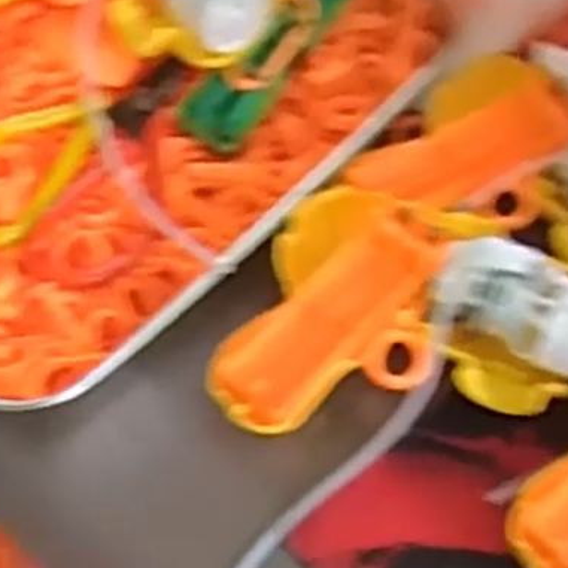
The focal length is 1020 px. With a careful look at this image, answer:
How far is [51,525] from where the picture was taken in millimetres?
393

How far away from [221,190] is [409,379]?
122 mm

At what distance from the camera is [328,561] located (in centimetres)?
38.0

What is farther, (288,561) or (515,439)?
(515,439)

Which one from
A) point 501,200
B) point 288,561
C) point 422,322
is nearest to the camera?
point 288,561

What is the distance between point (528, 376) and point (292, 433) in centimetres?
9.8

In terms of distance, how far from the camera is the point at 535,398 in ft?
1.333

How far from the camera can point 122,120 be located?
462 mm

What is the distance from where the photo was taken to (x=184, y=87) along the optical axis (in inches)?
18.95

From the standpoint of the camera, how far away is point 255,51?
1.552ft

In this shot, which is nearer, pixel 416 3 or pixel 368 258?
pixel 368 258

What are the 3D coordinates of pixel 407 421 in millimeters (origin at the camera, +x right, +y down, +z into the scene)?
(49, 55, 407)

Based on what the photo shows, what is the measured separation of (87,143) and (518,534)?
241 mm

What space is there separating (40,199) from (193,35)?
9.6cm

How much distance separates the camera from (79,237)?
1.403ft

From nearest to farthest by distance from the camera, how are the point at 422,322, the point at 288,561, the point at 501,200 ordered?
the point at 288,561, the point at 422,322, the point at 501,200

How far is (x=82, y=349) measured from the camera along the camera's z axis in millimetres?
395

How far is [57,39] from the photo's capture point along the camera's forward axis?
46.9 centimetres

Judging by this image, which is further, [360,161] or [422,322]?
[360,161]

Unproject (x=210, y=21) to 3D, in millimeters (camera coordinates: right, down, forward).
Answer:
(-31, -110, 444)

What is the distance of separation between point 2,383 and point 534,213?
0.245m

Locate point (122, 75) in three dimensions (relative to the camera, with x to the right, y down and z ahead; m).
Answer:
(-0.072, -0.093, 0.464)

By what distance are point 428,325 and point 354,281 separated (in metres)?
0.036
